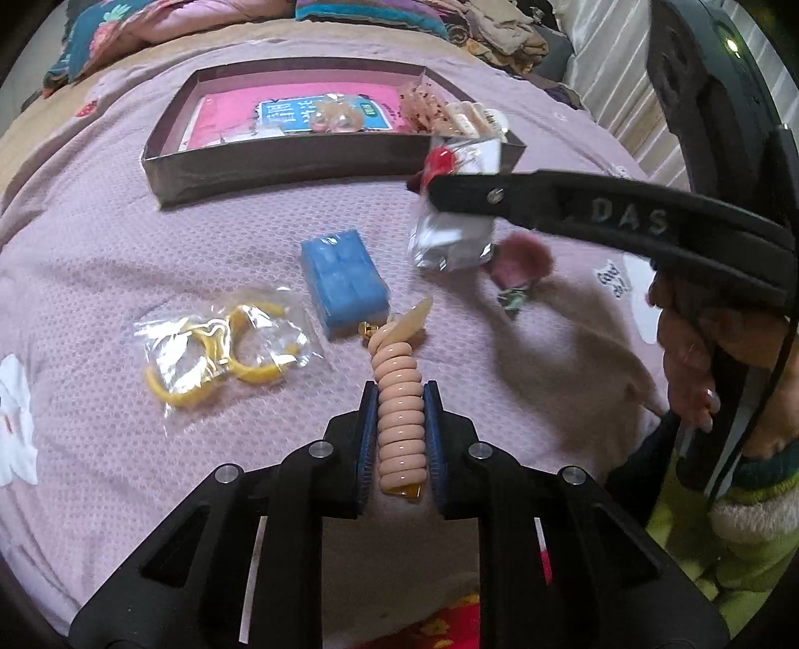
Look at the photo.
> Quick check: the blue box wider than 5 centimetres?
A: No B: Yes
A
> need distance the packet at (452, 220) to the blue box at (345, 282)
A: 5.7 centimetres B: 9.4 centimetres
A
